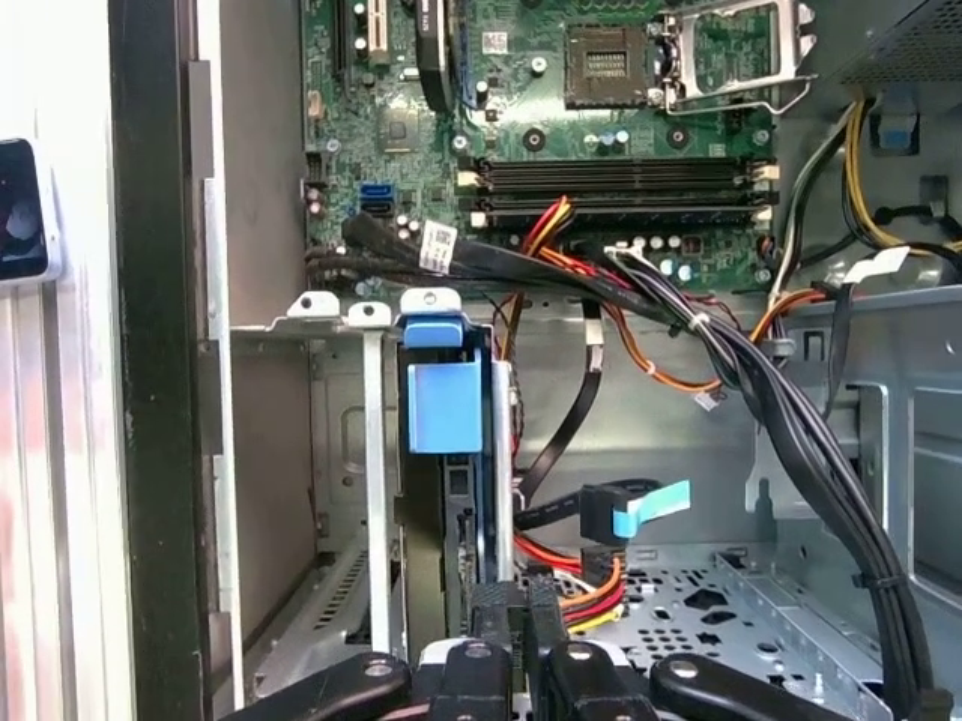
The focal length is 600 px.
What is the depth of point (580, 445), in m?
0.33
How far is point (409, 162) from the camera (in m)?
0.31
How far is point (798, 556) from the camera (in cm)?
29.8
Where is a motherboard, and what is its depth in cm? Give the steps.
Location: (462, 113)
Edges: (305, 145), (771, 145)
Apparent size = 771 - 305 = 466 px
True size: about 24.3 cm
Depth = focal length * true size / apparent size = 600 * 24.3 / 466 = 31.3 cm
